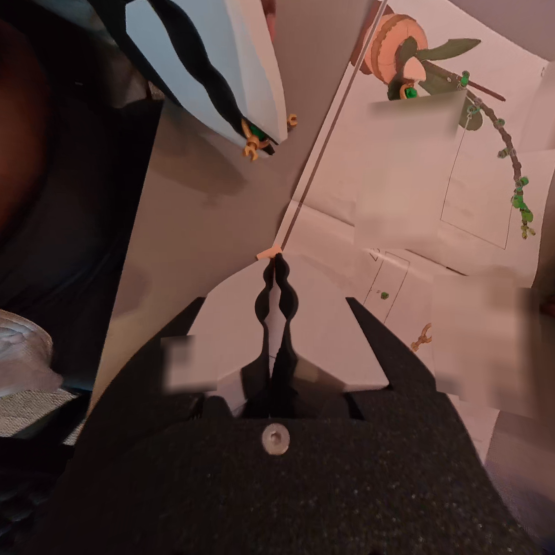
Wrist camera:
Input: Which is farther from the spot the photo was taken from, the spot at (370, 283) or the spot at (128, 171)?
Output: the spot at (128, 171)
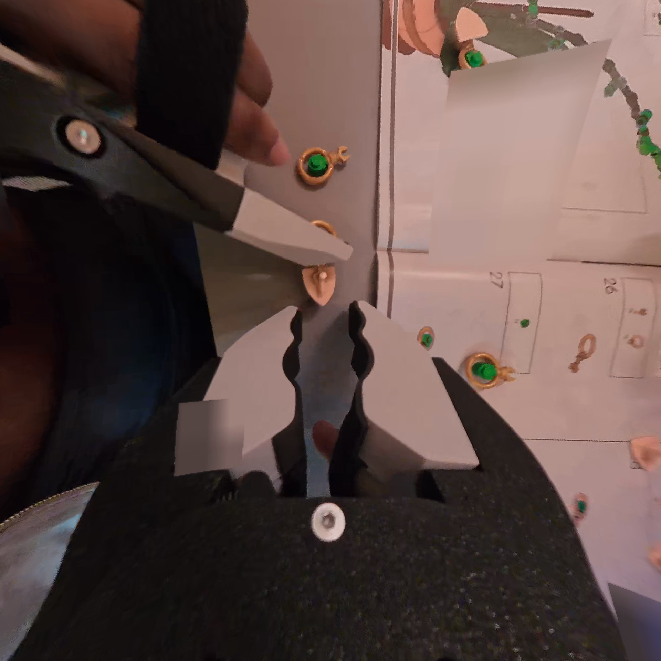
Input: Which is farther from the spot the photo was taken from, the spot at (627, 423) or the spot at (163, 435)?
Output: the spot at (627, 423)
